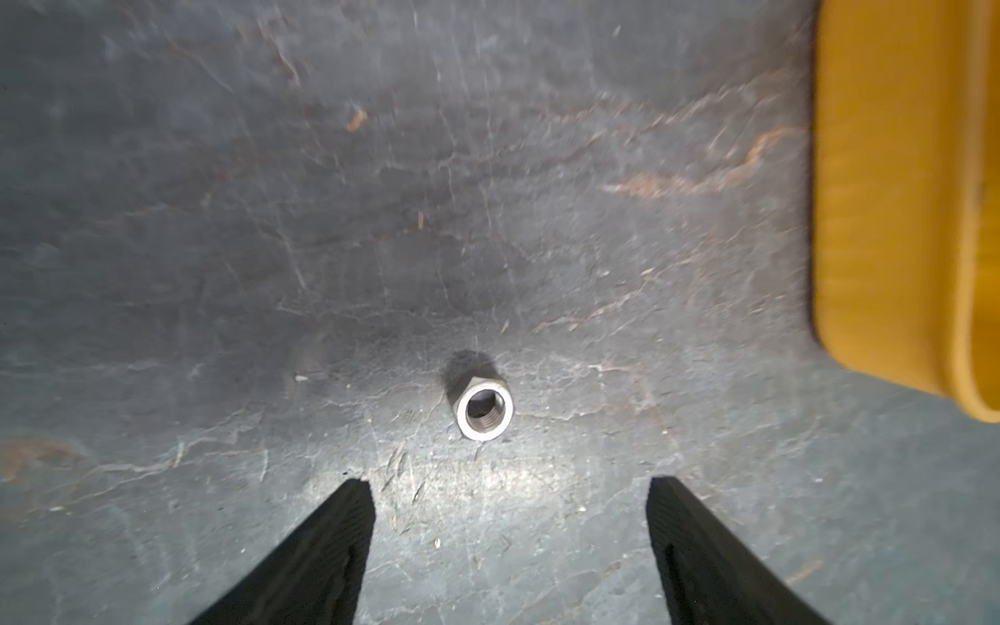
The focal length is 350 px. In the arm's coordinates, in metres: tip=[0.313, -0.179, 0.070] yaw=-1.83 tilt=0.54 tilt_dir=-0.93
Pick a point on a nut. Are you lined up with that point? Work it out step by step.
Nut: pixel (484, 407)
Spot straight below the gripper: (464, 436)
Error right in the picture ≈ 0.012 m
Error up in the picture ≈ 0.007 m
Picture right, in the arm's axes = (cos(yaw), sin(yaw)) = (cos(-1.83), sin(-1.83)) = (-0.256, -0.967)
Picture up, in the arm's axes = (-sin(yaw), cos(yaw)) = (0.967, -0.256)
Move = error right × picture right + error up × picture up = 0.012 × (-0.256, -0.967) + 0.007 × (0.967, -0.256) = (0.004, -0.013) m
Target = tip + move = (0.313, -0.179) + (0.004, -0.013) = (0.317, -0.192) m
Length of the move = √(0.004² + (-0.013)²) = 0.014 m
Lined up (within 0.02 m)? 0.014 < 0.02, so yes
